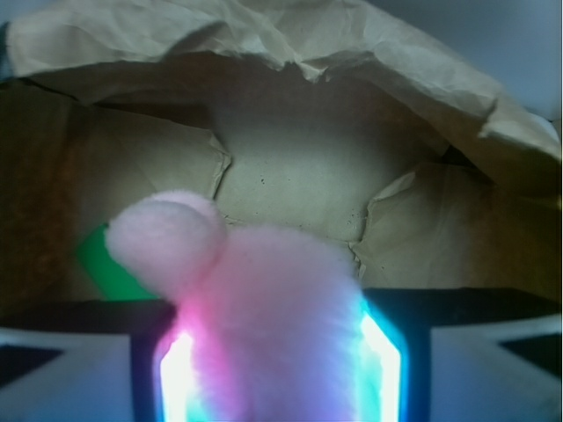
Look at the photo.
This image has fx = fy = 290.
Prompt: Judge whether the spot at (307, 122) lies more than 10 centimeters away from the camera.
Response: Yes.

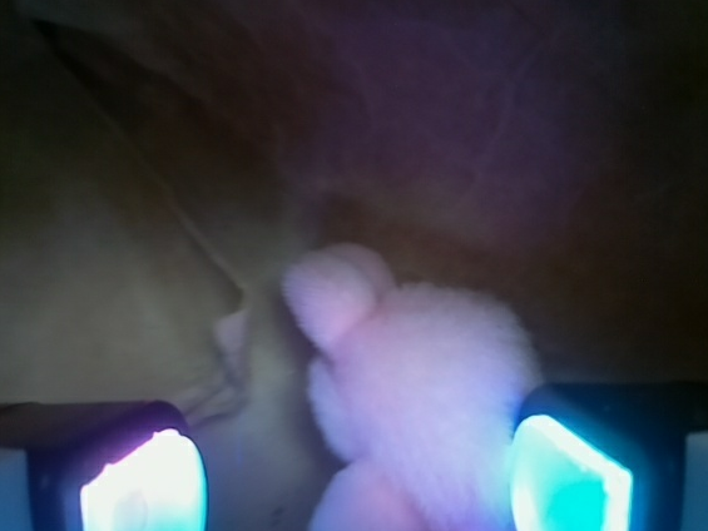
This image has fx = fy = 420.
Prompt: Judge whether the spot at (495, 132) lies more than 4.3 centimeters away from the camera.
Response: Yes.

